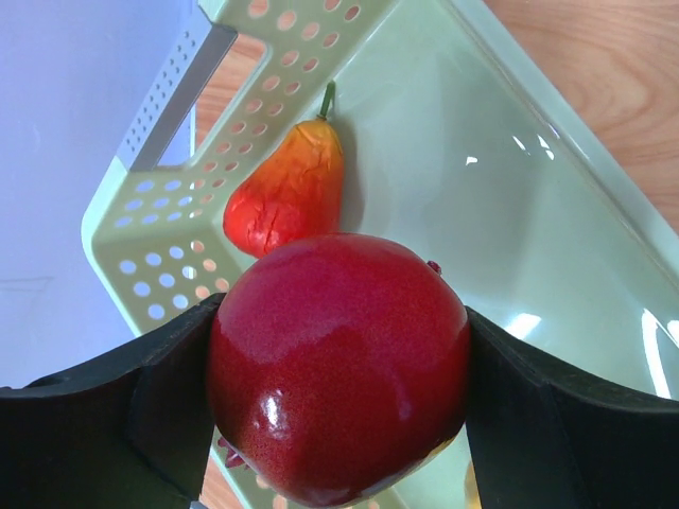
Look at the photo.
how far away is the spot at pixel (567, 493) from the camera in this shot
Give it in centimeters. It's 7.0 cm away.
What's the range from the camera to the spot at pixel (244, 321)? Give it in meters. That's 0.098 m.
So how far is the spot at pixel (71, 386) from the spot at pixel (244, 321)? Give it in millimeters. Close to 37 mm.
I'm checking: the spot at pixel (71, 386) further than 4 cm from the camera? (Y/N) Y
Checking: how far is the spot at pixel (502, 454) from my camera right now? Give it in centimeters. About 9.5 cm.
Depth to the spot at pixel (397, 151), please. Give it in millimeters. Estimated at 208 mm.
